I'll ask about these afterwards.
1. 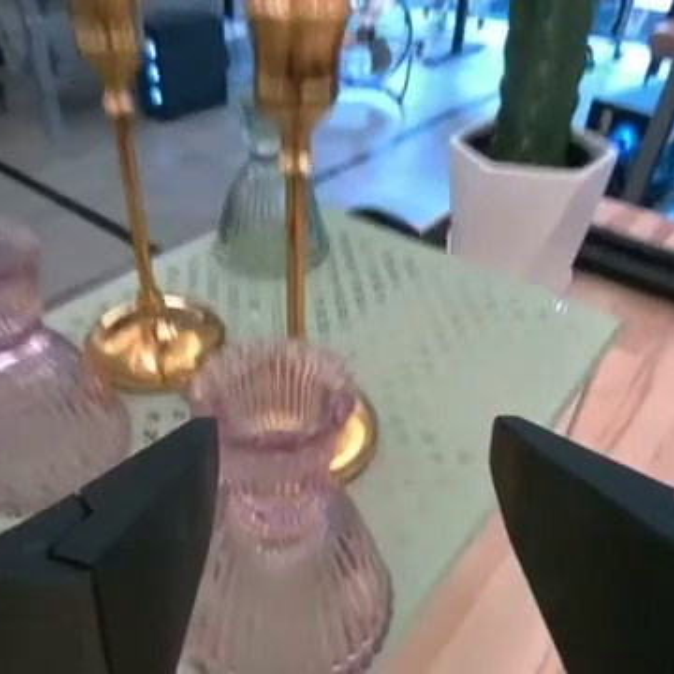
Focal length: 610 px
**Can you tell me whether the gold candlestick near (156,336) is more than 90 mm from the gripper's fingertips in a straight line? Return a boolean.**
True

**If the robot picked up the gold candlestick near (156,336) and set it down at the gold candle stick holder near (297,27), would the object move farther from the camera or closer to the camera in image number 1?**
Closer

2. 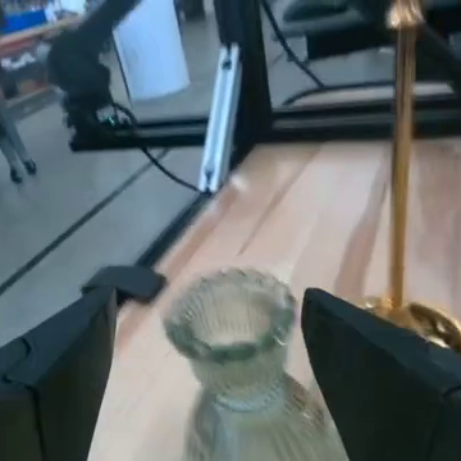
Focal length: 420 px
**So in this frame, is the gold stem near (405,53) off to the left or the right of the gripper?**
Right

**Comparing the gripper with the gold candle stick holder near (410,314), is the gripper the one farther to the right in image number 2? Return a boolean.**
False

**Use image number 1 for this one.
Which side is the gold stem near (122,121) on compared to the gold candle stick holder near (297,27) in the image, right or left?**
Left

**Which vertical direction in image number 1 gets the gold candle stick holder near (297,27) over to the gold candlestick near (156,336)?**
Down

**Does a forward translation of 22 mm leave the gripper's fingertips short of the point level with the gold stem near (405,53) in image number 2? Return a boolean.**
True

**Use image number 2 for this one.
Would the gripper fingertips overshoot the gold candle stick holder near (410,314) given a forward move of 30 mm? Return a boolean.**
False

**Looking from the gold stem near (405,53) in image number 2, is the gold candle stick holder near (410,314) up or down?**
Down

